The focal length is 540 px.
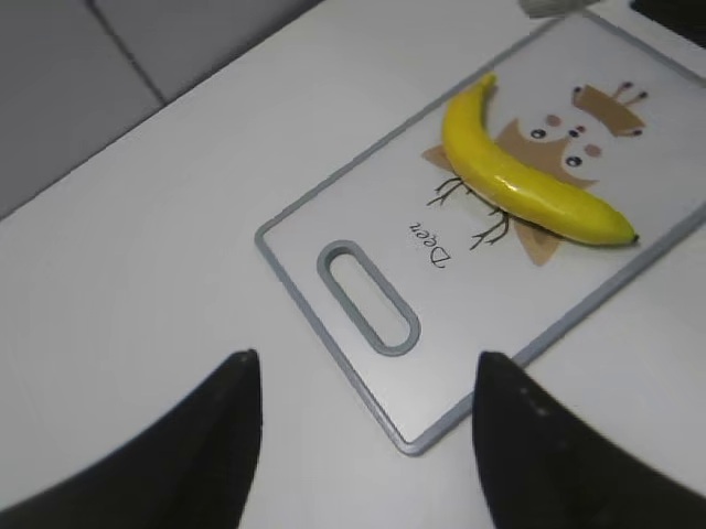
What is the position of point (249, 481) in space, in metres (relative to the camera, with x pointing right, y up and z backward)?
(-0.022, -0.048, -0.112)

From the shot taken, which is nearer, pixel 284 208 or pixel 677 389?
pixel 677 389

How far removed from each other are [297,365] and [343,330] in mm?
45

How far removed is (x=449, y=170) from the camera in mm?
450

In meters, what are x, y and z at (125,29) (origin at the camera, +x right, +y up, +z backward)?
(-0.214, 0.203, -0.505)

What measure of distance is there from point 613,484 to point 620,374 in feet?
1.061

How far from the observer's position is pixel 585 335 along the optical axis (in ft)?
1.227

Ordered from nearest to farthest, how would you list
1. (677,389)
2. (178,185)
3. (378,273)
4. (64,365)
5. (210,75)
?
(677,389) < (378,273) < (64,365) < (178,185) < (210,75)

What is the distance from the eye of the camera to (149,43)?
1.731 feet

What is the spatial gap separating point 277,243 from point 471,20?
11.38 inches

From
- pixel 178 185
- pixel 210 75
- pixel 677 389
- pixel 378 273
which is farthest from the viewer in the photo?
pixel 210 75

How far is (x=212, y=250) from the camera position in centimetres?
47.9

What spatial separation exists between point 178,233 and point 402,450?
0.279 m

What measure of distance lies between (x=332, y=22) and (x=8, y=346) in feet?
1.450

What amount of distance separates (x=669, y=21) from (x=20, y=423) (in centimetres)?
64.3

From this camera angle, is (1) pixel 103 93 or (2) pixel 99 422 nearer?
(2) pixel 99 422

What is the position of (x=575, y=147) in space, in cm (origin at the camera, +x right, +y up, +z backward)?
(17.4, 8.1, -43.3)

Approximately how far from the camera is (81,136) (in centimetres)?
55.1

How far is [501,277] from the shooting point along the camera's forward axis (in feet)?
1.306

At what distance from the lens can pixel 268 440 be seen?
1.292 feet

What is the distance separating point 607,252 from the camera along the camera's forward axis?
38.9 cm

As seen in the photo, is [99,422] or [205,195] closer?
[99,422]

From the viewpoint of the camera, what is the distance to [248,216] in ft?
1.596
